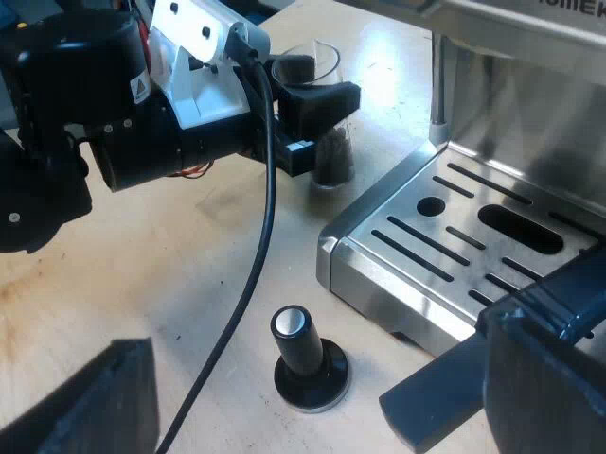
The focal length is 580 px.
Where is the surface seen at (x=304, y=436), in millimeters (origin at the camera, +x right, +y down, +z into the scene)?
(-4, 124, 362)

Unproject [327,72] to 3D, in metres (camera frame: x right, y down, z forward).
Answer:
(0.012, -0.125, 0.439)

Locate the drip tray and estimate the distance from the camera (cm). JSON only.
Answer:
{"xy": [473, 251], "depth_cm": 36.0}

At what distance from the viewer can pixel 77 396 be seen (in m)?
0.081

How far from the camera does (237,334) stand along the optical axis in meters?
0.423

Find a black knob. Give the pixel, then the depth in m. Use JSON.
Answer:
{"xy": [305, 361], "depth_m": 0.352}

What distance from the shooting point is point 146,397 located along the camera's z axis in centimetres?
10.2

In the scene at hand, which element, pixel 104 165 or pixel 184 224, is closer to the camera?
pixel 104 165

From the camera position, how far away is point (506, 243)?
36.0 centimetres

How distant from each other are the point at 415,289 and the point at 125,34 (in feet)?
0.702

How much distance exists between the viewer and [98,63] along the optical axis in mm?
290

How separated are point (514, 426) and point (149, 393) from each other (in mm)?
64

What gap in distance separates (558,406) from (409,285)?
0.270 meters

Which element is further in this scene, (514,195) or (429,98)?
(429,98)

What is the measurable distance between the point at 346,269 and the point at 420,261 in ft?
0.165

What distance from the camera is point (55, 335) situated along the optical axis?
45.7 cm

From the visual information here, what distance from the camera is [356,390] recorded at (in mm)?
375

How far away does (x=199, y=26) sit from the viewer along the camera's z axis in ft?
1.116

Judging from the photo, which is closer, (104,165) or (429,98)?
(104,165)
